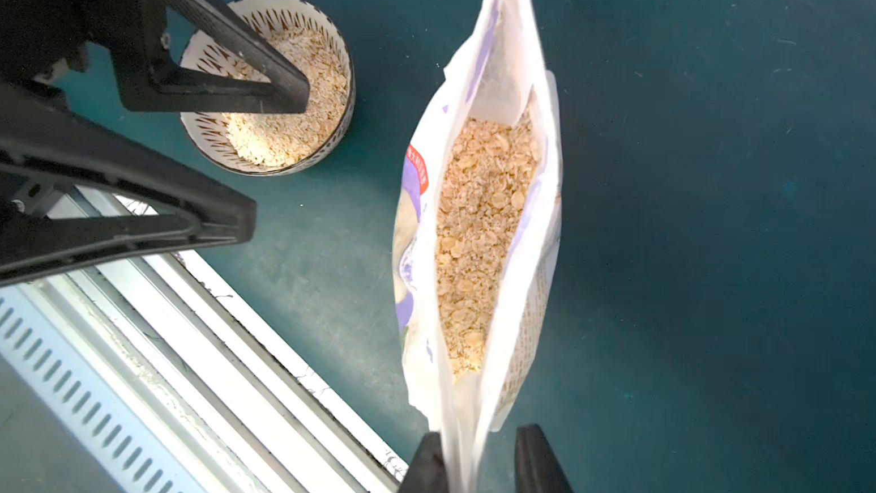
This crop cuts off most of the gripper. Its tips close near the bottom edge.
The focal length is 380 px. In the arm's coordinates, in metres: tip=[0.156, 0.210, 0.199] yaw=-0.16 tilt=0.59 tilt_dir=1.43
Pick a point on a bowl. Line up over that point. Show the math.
Bowl: pixel (268, 9)
Going straight down, the gripper lands at: (471, 462)
Gap right in the image: about -0.141 m
Gap up in the image: about 0.217 m
Image right, in the arm's axes = (cos(yaw), sin(yaw)) = (cos(-0.16), sin(-0.16)) = (0.987, -0.159)
Image up, in the arm's axes = (-sin(yaw), cos(yaw)) = (0.159, 0.987)
Move = gap right * image right + gap up * image up = -0.141 * (0.987, -0.159) + 0.217 * (0.159, 0.987) = (-0.105, 0.237) m
Goal = tip + move = (0.156, 0.210) + (-0.105, 0.237) = (0.051, 0.447) m
Distance to move = sqrt((-0.105)^2 + 0.237^2) = 0.259 m
Lined up already (within 0.02 m)? 0.259 >= 0.02, so no
